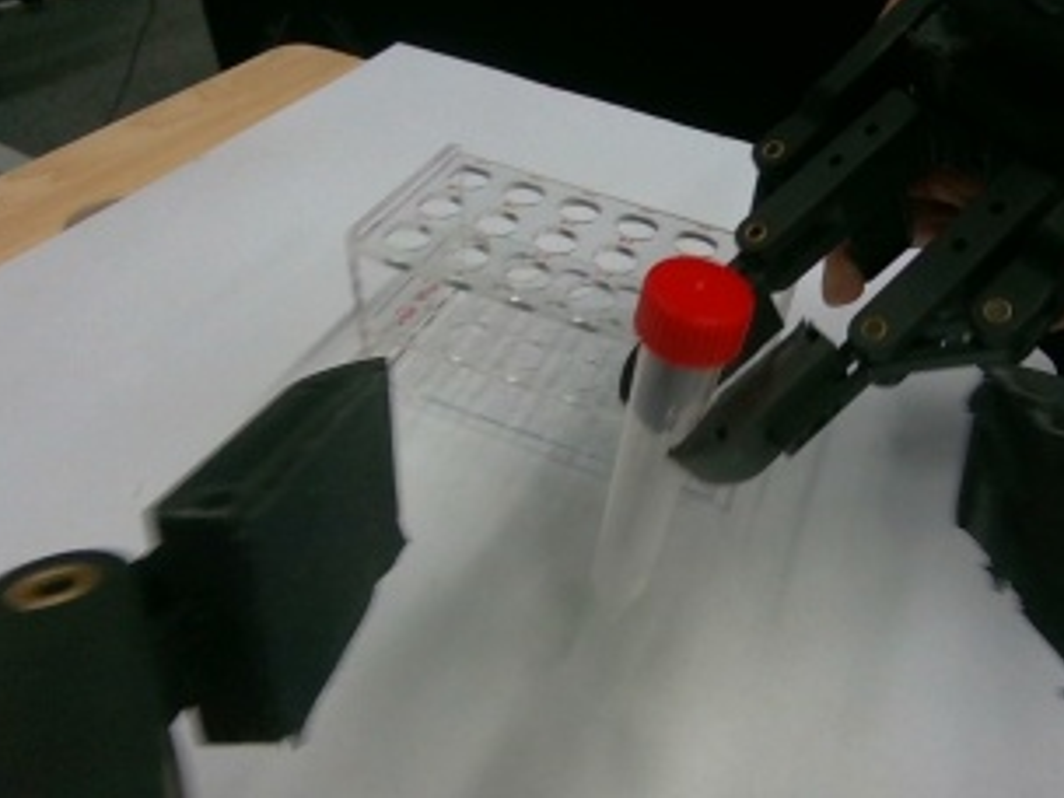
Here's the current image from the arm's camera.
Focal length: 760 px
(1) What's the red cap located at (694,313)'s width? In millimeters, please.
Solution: 19
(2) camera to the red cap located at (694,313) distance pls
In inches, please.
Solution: 5.3
